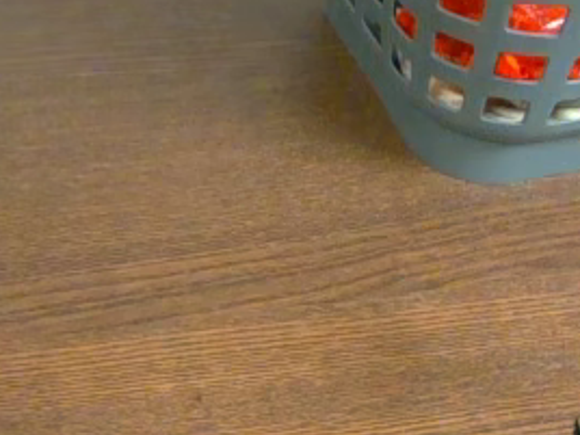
Calculate the distance from the surface at x=146, y=102 to the surface at x=340, y=169.
A: 11.3 centimetres
B: 7.6 centimetres
C: 16.8 centimetres

A

For this image, determine the depth of the surface at x=275, y=44.
A: 66.2 centimetres
B: 41.4 centimetres

B

If you stretched a string from the surface at x=561, y=44 straight to the surface at x=208, y=241, how long would it be?
A: 29.8 centimetres
B: 16.2 centimetres

B

Not the pixel distance, the real one: how far is the surface at x=275, y=44 from the surface at x=321, y=325?
A: 9.9 centimetres
B: 19.8 centimetres

B

In this picture, how far from the camera is the surface at x=561, y=44?
A: 57.6 centimetres
B: 12.8 centimetres
C: 6.1 centimetres
D: 27.2 centimetres

D

